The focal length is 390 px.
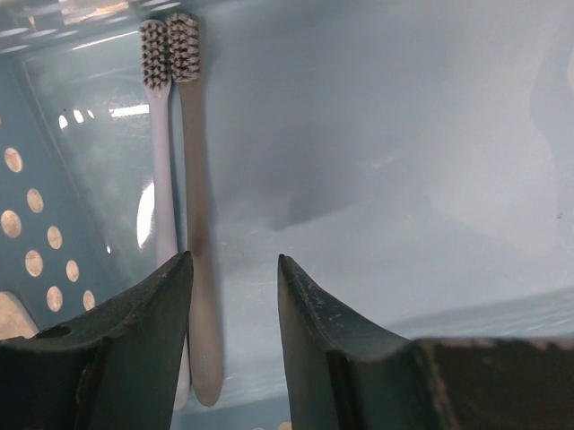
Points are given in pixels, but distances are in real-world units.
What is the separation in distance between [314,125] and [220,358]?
124mm

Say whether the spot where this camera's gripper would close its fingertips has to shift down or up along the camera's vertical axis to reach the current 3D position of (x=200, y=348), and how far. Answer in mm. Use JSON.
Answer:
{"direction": "down", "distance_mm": 47}

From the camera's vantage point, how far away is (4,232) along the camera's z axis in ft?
0.326

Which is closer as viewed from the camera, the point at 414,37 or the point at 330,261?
the point at 414,37

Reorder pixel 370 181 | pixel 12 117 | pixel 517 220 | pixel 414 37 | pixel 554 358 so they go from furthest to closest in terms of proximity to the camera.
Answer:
pixel 517 220 > pixel 370 181 > pixel 414 37 > pixel 12 117 > pixel 554 358

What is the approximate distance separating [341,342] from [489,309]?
166 millimetres

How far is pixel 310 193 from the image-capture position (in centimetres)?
15.9

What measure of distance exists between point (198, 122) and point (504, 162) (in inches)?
4.93

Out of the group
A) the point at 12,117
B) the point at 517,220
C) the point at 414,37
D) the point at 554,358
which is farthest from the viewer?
the point at 517,220

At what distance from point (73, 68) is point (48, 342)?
98 millimetres

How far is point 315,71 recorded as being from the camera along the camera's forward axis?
0.451ft

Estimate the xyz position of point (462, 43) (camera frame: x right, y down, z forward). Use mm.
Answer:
(61, -61, 142)

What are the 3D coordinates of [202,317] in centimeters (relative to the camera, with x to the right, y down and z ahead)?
(-3.9, 4.8, 17.6)

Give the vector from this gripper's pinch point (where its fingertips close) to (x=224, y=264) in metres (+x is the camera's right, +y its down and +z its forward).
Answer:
(-0.007, 0.003, 0.020)

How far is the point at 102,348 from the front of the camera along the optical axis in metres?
0.058

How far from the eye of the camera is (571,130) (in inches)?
6.52

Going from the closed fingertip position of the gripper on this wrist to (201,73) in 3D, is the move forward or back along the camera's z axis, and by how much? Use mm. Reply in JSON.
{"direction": "back", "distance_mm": 18}

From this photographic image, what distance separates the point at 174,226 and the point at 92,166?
0.039 metres

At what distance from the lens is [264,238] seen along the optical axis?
16.6 centimetres

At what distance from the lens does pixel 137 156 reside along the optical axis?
139 millimetres

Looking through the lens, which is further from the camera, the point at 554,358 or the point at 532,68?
the point at 532,68

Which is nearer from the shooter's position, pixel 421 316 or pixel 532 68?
pixel 532 68

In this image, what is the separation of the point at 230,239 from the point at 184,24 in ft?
0.274

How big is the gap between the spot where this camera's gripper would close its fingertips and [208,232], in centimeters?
1.9

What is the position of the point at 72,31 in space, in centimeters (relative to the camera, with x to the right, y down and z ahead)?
(-7.0, -6.0, 11.9)

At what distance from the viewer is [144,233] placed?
0.506 feet

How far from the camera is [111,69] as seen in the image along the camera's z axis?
0.408ft
